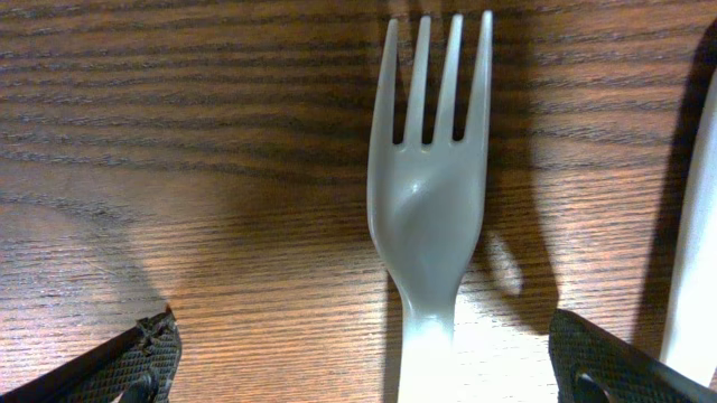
Of the two candidates, the white plastic fork @ (427, 178) and the pale utensil handle @ (688, 354), the one nearest the TCP is the white plastic fork.
